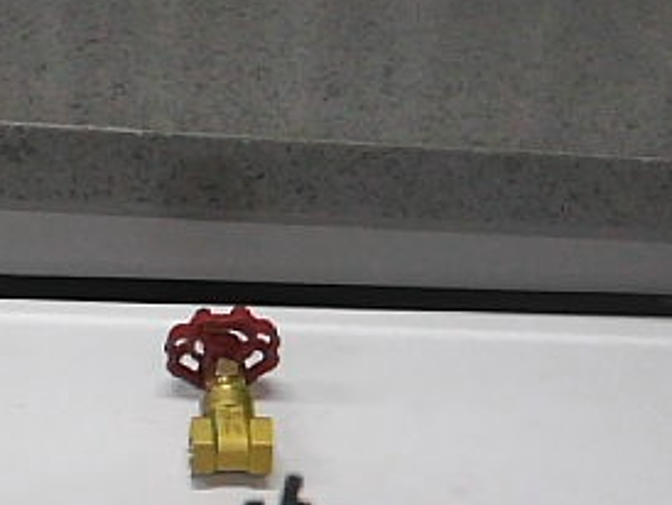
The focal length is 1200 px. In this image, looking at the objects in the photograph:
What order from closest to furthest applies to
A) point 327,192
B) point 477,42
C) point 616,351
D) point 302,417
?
point 302,417 → point 327,192 → point 616,351 → point 477,42

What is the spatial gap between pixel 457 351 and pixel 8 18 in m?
0.29

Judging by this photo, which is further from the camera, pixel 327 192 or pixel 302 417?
pixel 327 192

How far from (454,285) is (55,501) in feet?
0.81

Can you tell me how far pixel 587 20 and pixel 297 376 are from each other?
32.4 centimetres

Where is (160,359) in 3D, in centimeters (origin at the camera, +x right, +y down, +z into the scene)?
(-8.3, 5.1, 56.4)

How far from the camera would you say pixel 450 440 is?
54.3cm

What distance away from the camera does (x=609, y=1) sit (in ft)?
2.61

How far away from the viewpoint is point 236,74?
616 mm

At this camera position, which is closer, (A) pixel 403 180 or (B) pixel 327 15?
(A) pixel 403 180

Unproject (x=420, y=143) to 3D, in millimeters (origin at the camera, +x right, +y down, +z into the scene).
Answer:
(40, -51, 574)

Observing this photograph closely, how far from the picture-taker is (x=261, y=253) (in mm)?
601

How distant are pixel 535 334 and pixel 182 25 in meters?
0.25

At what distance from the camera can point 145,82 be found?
59.2cm

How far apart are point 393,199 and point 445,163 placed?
0.03 m

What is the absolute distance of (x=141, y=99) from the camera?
22.63 inches

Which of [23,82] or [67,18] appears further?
[67,18]

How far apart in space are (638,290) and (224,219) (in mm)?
226

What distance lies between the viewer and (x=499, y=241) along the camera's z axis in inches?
24.24

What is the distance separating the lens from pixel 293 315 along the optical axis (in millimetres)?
612

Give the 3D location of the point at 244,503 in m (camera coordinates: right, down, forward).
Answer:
(-0.037, 0.102, 0.484)

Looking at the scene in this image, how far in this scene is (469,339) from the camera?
61.3cm

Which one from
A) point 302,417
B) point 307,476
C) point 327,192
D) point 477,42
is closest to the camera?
point 307,476
